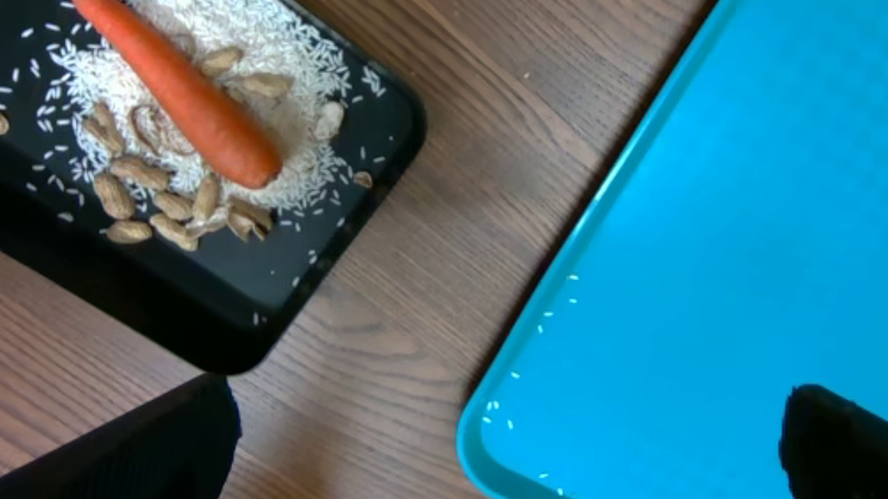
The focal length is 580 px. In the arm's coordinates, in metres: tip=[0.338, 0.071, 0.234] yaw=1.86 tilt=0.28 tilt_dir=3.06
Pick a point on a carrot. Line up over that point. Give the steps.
Carrot: pixel (229, 138)
Spot straight below the gripper: (468, 179)
Offset right in the picture ≈ -0.117 m
Offset up in the picture ≈ 0.027 m
Picture right, in the arm's axes = (cos(yaw), sin(yaw)) = (cos(1.86), sin(1.86)) = (-0.285, 0.958)
Picture up, in the arm's axes = (-sin(yaw), cos(yaw)) = (-0.958, -0.285)
Move = offset right × picture right + offset up × picture up = -0.117 × (-0.285, 0.958) + 0.027 × (-0.958, -0.285) = (0.007, -0.120) m
Goal = tip + move = (0.338, 0.071) + (0.007, -0.120) = (0.345, -0.049) m
Distance to move = √(0.007² + (-0.120)²) = 0.120 m
Lined up before moving (within 0.02 m)? 0.120 ≥ 0.02, so no
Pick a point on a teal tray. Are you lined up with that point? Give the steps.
Teal tray: pixel (821, 239)
Spot straight below the gripper: (468, 179)
Offset right in the picture ≈ 0.216 m
Offset up in the picture ≈ -0.037 m
Picture right, in the arm's axes = (cos(yaw), sin(yaw)) = (cos(1.86), sin(1.86)) = (-0.285, 0.958)
Picture up, in the arm's axes = (-sin(yaw), cos(yaw)) = (-0.958, -0.285)
Move = offset right × picture right + offset up × picture up = 0.216 × (-0.285, 0.958) + (-0.037) × (-0.958, -0.285) = (-0.026, 0.217) m
Goal = tip + move = (0.338, 0.071) + (-0.026, 0.217) = (0.312, 0.288) m
Distance to move = √((-0.026)² + 0.217²) = 0.219 m
Lined up (within 0.02 m)? 0.219 ≥ 0.02, so no
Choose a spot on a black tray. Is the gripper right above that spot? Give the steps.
Black tray: pixel (213, 299)
Spot straight below the gripper: (468, 179)
Offset right in the picture ≈ -0.147 m
Offset up in the picture ≈ -0.069 m
Picture right, in the arm's axes = (cos(yaw), sin(yaw)) = (cos(1.86), sin(1.86)) = (-0.285, 0.958)
Picture up, in the arm's axes = (-sin(yaw), cos(yaw)) = (-0.958, -0.285)
Move = offset right × picture right + offset up × picture up = -0.147 × (-0.285, 0.958) + (-0.069) × (-0.958, -0.285) = (0.108, -0.121) m
Goal = tip + move = (0.338, 0.071) + (0.108, -0.121) = (0.446, -0.050) m
Distance to move = √(0.108² + (-0.121)²) = 0.162 m
Lined up (within 0.02 m)? 0.162 ≥ 0.02, so no
